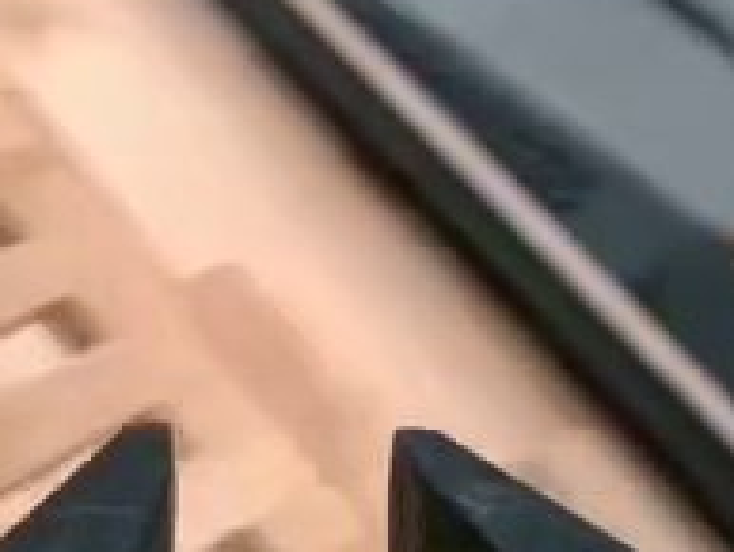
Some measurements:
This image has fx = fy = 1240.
Straight-line distance, the surface at 435,477 to the surface at 633,97: 1.878 meters.
From where the picture was taken, the surface at 176,352 is about 0.217 meters away.
Of the two, the surface at 435,477 and the surface at 682,546, the farther is the surface at 682,546.
Relative to the camera, the surface at 51,447 sits at a depth of 0.201 meters.
